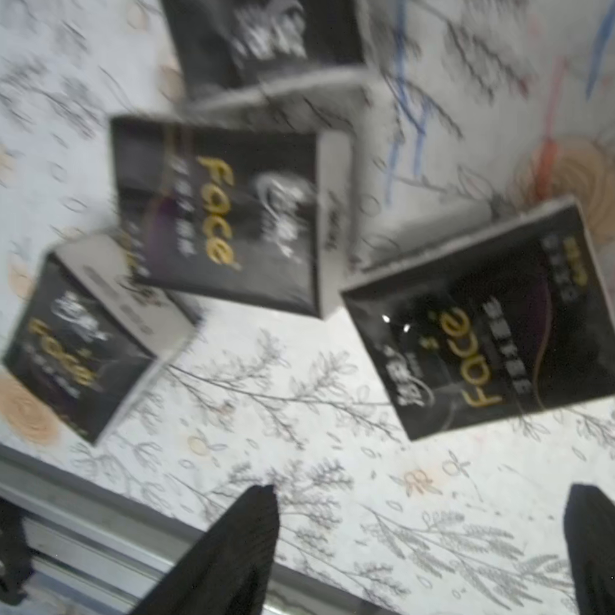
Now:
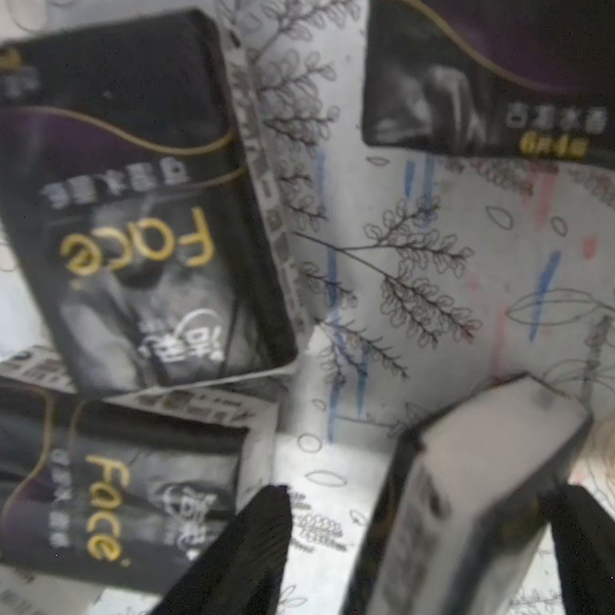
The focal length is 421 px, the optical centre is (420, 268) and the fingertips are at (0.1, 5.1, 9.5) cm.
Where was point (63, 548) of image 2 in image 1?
[190, 254]
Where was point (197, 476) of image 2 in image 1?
[284, 178]
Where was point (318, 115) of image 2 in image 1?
out of view
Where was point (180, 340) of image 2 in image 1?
[272, 35]
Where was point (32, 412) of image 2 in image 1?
[157, 134]
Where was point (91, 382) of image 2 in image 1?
[202, 88]
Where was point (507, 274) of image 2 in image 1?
[568, 18]
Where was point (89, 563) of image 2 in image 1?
[210, 267]
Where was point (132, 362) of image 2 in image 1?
[234, 64]
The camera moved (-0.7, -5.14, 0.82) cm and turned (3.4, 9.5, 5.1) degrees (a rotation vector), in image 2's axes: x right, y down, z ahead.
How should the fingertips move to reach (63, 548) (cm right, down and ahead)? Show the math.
In image 1: (190, 254)
Lens distortion: small
Without the rotation = (190, 254) rotated by (-3.4, -9.5, -5.1) degrees = (90, 305)
Parallax in y = 305 − 548 = -243 px
Pixels from centre = 305 − 268 = 37 px
Depth = (focal length × move down − pixels from centre × move ahead) / parallax = (421 × (-5.14) − 37 × 0.82) / (-243) = (-2163.94 − 30.34) / (-243) = -2194.28 / (-243) = 9.0 cm
Right of the camera ≈ -7.7 cm
Down from the camera ≈ 5.6 cm
From the fingertips = (right, down, depth) − fingertips = (-7.7, 5.6, 9.0) − (0.1, 5.1, 9.5) = (-7.8, 0.5, -0.5) cm
Is that point where the fingertips would close? no
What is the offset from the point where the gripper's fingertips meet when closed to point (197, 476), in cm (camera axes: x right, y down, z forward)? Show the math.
In image 1: (284, 178)
Lens distortion: small, but non-square pixels can throw off triangulation
Depth ≈ 8.9 cm
Right of the camera ≈ -4.7 cm
Down from the camera ≈ 4.1 cm
From the fingertips = (right, down, depth) − fingertips = (-4.7, 4.1, 8.9) − (0.1, 5.1, 9.5) = (-4.8, -1.0, -0.6) cm
Is that point where the fingertips would close? maybe
